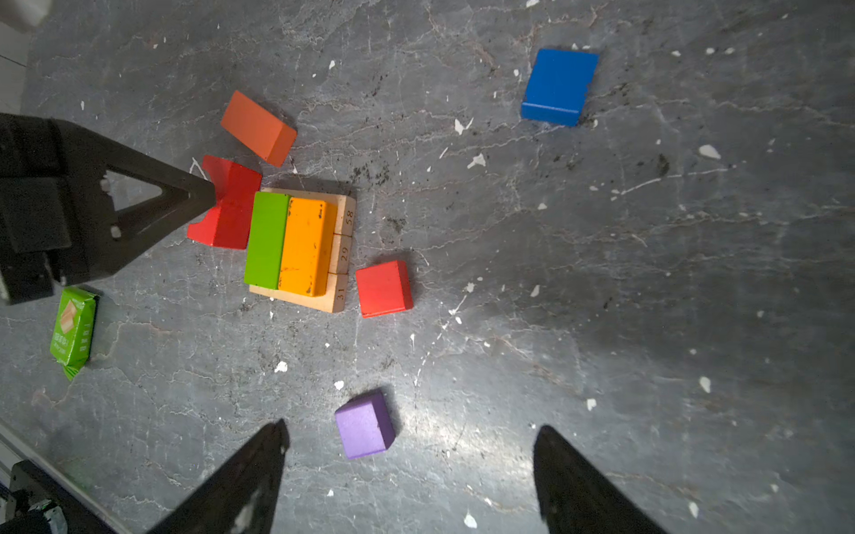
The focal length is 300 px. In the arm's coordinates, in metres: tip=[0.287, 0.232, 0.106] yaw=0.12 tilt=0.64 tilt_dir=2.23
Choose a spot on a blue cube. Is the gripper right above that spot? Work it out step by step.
Blue cube: at (562, 73)
Spot straight below the gripper: (461, 366)
Error right in the image ≈ 0.059 m
Error up in the image ≈ 0.149 m
Image right, in the arm's axes = (cos(yaw), sin(yaw)) = (cos(0.12), sin(0.12)) = (0.993, 0.120)
Image up, in the arm's axes = (-sin(yaw), cos(yaw)) = (-0.120, 0.993)
Move = error right * image right + error up * image up = 0.059 * (0.993, 0.120) + 0.149 * (-0.120, 0.993) = (0.041, 0.155) m
New position = tip + move = (0.287, 0.232) + (0.041, 0.155) = (0.328, 0.387) m
Distance to move = sqrt(0.041^2 + 0.155^2) = 0.160 m
Lined up (within 0.02 m)? 0.160 >= 0.02, so no
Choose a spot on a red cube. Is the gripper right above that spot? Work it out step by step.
Red cube: at (381, 281)
Spot straight below the gripper: (461, 366)
Error right in the image ≈ -0.046 m
Error up in the image ≈ 0.050 m
Image right, in the arm's axes = (cos(yaw), sin(yaw)) = (cos(0.12), sin(0.12)) = (0.993, 0.120)
Image up, in the arm's axes = (-sin(yaw), cos(yaw)) = (-0.120, 0.993)
Move = error right * image right + error up * image up = -0.046 * (0.993, 0.120) + 0.050 * (-0.120, 0.993) = (-0.052, 0.044) m
New position = tip + move = (0.287, 0.232) + (-0.052, 0.044) = (0.235, 0.276) m
Distance to move = sqrt((-0.052)^2 + 0.044^2) = 0.068 m
Lined up (within 0.02 m)? 0.068 >= 0.02, so no
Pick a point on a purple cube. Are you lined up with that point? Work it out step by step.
Purple cube: at (363, 421)
Spot straight below the gripper: (461, 366)
Error right in the image ≈ -0.058 m
Error up in the image ≈ -0.033 m
Image right, in the arm's axes = (cos(yaw), sin(yaw)) = (cos(0.12), sin(0.12)) = (0.993, 0.120)
Image up, in the arm's axes = (-sin(yaw), cos(yaw)) = (-0.120, 0.993)
Move = error right * image right + error up * image up = -0.058 * (0.993, 0.120) + (-0.033) * (-0.120, 0.993) = (-0.054, -0.040) m
New position = tip + move = (0.287, 0.232) + (-0.054, -0.040) = (0.233, 0.192) m
Distance to move = sqrt((-0.054)^2 + (-0.040)^2) = 0.067 m
Lined up (within 0.02 m)? 0.067 >= 0.02, so no
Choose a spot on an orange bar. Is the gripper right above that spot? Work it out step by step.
Orange bar: at (259, 130)
Spot straight below the gripper: (461, 366)
Error right in the image ≈ -0.144 m
Error up in the image ≈ 0.156 m
Image right, in the arm's axes = (cos(yaw), sin(yaw)) = (cos(0.12), sin(0.12)) = (0.993, 0.120)
Image up, in the arm's axes = (-sin(yaw), cos(yaw)) = (-0.120, 0.993)
Move = error right * image right + error up * image up = -0.144 * (0.993, 0.120) + 0.156 * (-0.120, 0.993) = (-0.162, 0.138) m
New position = tip + move = (0.287, 0.232) + (-0.162, 0.138) = (0.125, 0.370) m
Distance to move = sqrt((-0.162)^2 + 0.138^2) = 0.213 m
Lined up (within 0.02 m)? 0.213 >= 0.02, so no
